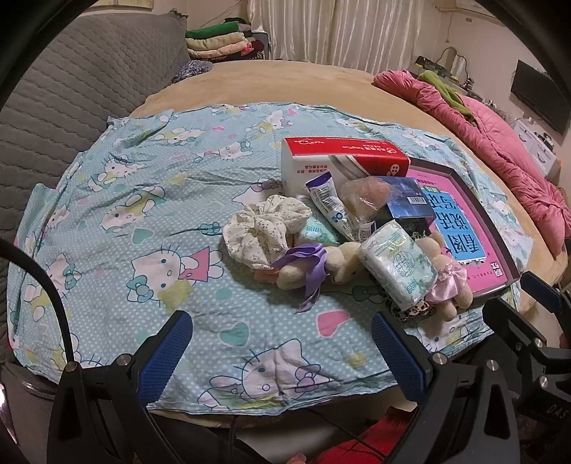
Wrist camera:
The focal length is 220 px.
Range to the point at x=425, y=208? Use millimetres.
It's roughly 237 millimetres from the lens.

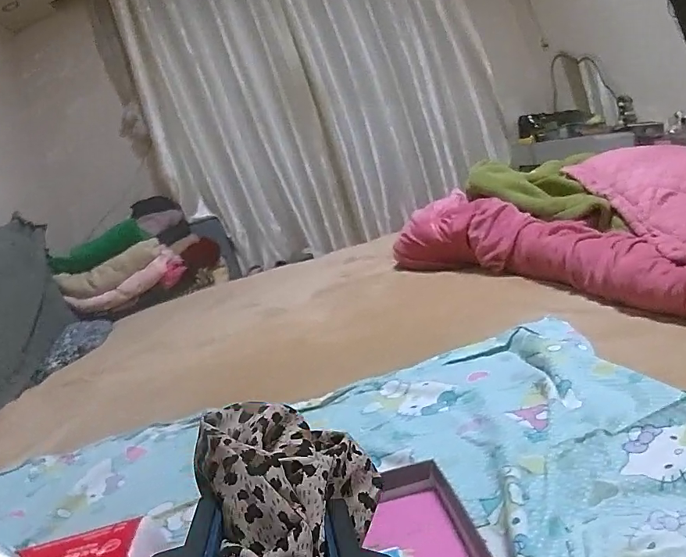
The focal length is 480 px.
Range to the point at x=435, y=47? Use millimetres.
It's roughly 2980 millimetres from the lens.

